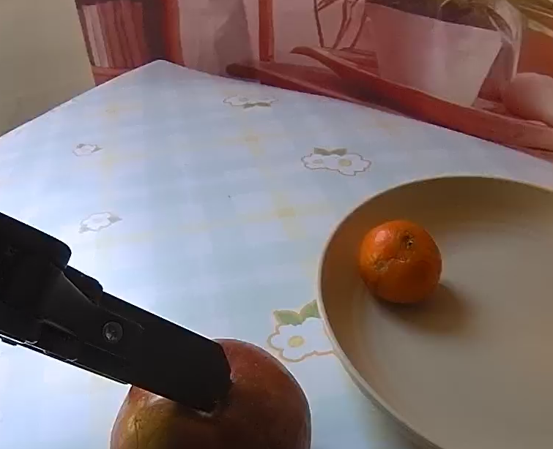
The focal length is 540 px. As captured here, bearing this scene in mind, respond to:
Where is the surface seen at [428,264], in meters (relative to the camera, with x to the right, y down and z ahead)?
(0.067, 0.016, 0.235)

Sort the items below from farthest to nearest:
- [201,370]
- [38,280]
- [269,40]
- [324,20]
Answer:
[269,40] > [324,20] > [201,370] > [38,280]

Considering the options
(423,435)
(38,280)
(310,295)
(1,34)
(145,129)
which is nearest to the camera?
(38,280)

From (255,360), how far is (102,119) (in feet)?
1.283

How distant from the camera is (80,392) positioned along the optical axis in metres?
0.219

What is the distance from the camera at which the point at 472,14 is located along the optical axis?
1.527 feet

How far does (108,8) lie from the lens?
69.7 cm

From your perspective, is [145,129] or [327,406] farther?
[145,129]

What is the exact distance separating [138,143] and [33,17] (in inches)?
25.45

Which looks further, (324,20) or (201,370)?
(324,20)

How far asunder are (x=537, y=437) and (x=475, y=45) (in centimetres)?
39.5

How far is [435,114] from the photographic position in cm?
54.1

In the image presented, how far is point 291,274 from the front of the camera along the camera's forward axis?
0.913 ft

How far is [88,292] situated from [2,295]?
0.028 metres

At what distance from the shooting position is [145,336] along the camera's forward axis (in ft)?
0.388

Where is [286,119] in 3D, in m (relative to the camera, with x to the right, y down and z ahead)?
(0.009, -0.085, 0.437)

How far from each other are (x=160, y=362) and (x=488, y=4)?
1.522 ft

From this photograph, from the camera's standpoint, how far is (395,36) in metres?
0.527

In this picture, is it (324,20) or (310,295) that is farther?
(324,20)

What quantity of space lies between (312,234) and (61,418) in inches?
6.52

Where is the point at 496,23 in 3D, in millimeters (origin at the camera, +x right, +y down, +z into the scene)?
(204, -194, 457)

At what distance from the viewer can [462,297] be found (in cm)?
25.3

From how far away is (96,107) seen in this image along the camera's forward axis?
49.6 cm
